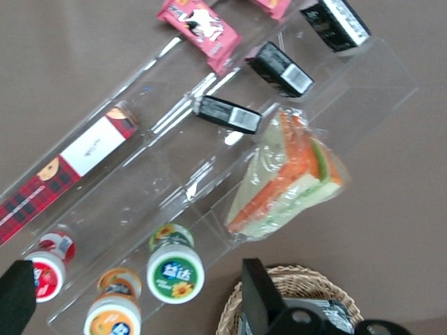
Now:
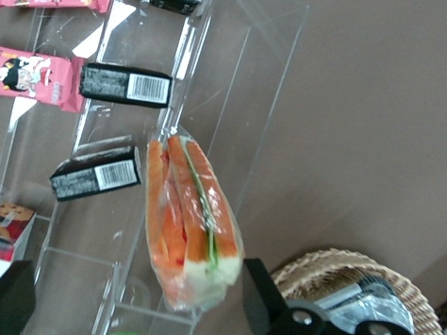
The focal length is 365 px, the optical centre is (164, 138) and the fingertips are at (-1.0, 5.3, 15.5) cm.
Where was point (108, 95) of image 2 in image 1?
[271, 68]
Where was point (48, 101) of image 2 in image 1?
[206, 52]
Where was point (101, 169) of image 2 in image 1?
[237, 110]
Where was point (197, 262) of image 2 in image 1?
[314, 177]
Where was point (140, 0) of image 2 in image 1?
[314, 24]
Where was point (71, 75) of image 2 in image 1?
[230, 44]
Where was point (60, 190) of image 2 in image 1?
[205, 107]
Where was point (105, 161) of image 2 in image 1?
[242, 107]
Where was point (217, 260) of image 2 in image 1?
[326, 183]
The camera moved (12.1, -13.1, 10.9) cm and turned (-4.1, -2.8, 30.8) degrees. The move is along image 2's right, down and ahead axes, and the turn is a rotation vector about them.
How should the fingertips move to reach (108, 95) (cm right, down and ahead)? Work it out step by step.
Match in image 1: (271, 68)
Lens distortion: small
With the camera's turn undone = (271, 68) rotated by (4.1, 2.8, -30.8) degrees = (232, -11)
Shift in x = 232 - 108 = 124 px
Pixels from centre = 232 - 164 = 68 px
Depth = (focal length * move right - pixels from centre * move ahead) / shift = (365 * 12.1 - 68 * 10.9) / 124 = (4416.5 - 741.2) / 124 = 3675.3 / 124 = 29.6 cm
Right of the camera = (x - centre x) * depth / focal length = (108 - 164) * 29.6 / 365 = -4.5 cm
Down from the camera = (y - centre y) * depth / focal length = (95 - 138) * 29.6 / 365 = -3.5 cm
From the fingertips = (right, down, depth) - fingertips = (-4.5, -3.5, 29.6) - (-1.0, 5.3, 15.5) = (-3.5, -8.8, 14.1) cm
Is that point where the fingertips would close? no
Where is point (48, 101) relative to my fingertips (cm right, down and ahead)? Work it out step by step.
Match in image 1: (206, 52)
Lens distortion: small
With the camera's turn undone = (206, 52) rotated by (4.1, 2.8, -30.8) degrees = (166, 10)
Shift in x = 166 - 48 = 118 px
Pixels from centre = 166 - 164 = 2 px
Depth = (focal length * move right - pixels from centre * move ahead) / shift = (365 * 12.1 - 2 * 10.9) / 118 = (4416.5 - 21.8) / 118 = 4394.7 / 118 = 37.2 cm
Right of the camera = (x - centre x) * depth / focal length = (48 - 164) * 37.2 / 365 = -11.8 cm
Down from the camera = (y - centre y) * depth / focal length = (101 - 138) * 37.2 / 365 = -3.8 cm
From the fingertips = (right, down, depth) - fingertips = (-11.8, -3.8, 37.2) - (-1.0, 5.3, 15.5) = (-10.8, -9.1, 21.7) cm
Is that point where the fingertips would close? no
